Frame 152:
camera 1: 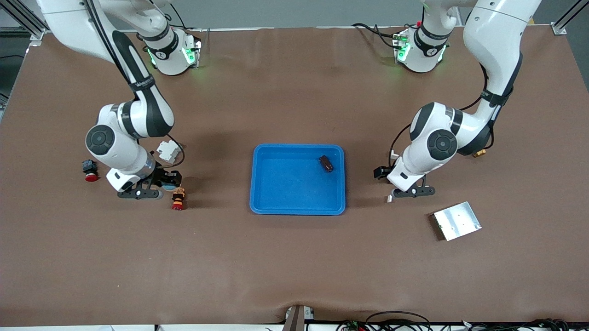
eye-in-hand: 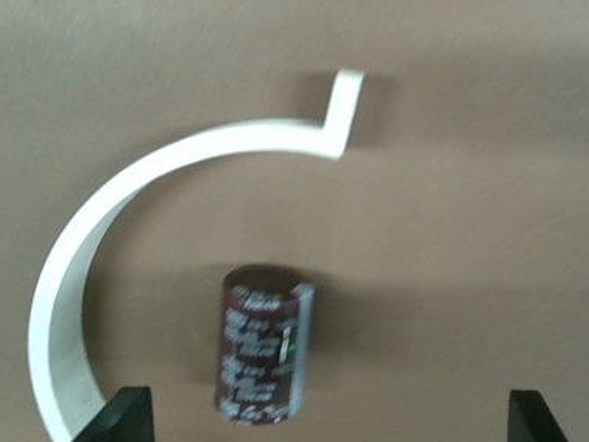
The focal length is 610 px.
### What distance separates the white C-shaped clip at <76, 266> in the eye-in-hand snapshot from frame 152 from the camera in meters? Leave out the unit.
0.204

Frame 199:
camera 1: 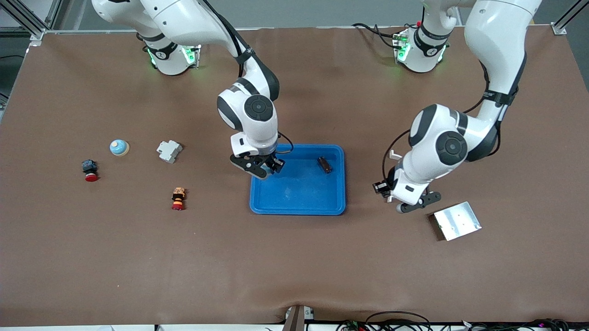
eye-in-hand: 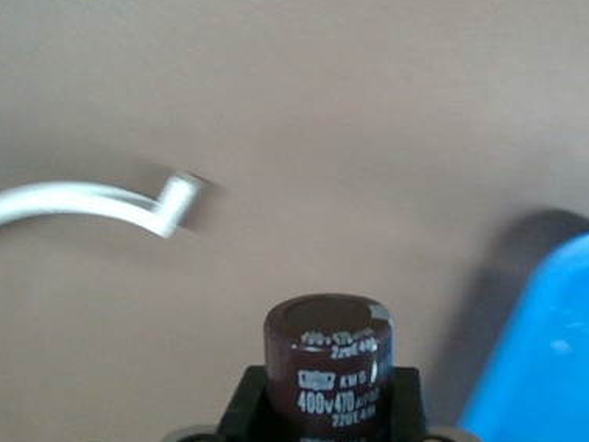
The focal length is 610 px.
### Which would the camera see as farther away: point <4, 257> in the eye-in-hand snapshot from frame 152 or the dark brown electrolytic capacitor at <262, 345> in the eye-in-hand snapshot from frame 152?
point <4, 257> in the eye-in-hand snapshot from frame 152

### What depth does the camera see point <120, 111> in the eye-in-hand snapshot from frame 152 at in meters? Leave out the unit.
0.207

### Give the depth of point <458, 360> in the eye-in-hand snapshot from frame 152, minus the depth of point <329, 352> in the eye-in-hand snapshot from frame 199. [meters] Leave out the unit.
0.092

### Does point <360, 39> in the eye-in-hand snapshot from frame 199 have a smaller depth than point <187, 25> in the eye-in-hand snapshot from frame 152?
no

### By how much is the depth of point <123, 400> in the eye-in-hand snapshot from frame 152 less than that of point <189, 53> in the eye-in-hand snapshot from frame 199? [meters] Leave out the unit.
0.119

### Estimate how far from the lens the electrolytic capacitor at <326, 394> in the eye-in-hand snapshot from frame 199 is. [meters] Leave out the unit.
0.131

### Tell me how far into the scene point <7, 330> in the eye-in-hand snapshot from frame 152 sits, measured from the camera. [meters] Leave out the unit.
0.236

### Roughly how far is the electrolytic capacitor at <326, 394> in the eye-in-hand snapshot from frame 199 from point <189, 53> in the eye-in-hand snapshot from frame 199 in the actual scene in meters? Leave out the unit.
0.182

